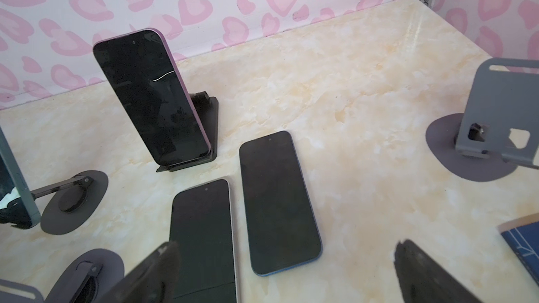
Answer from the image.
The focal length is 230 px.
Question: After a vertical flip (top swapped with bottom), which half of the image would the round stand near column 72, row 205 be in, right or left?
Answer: Left

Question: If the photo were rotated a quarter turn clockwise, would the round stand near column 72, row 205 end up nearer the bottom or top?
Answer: Top

